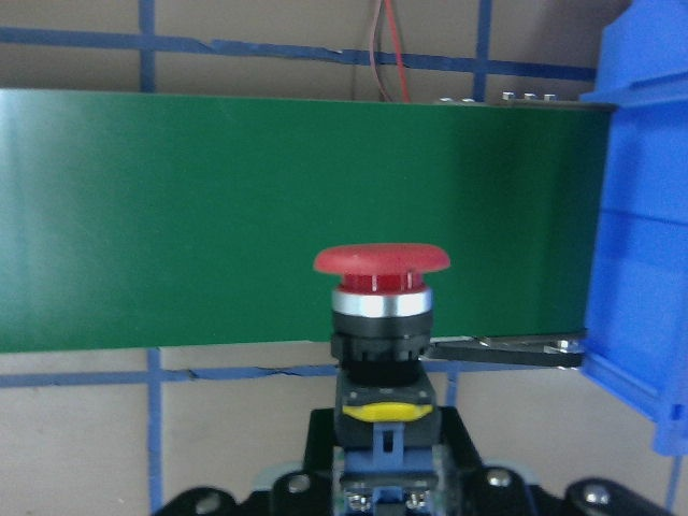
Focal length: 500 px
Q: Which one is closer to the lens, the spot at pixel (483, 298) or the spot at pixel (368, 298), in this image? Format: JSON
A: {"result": "spot at pixel (368, 298)"}
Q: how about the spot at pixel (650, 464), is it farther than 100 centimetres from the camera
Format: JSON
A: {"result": false}
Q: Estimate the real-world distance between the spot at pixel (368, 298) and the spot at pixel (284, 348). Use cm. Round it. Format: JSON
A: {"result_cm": 26}
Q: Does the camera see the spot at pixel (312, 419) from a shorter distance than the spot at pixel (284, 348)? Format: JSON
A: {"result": true}
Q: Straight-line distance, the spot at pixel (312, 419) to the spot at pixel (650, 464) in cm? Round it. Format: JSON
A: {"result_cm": 45}
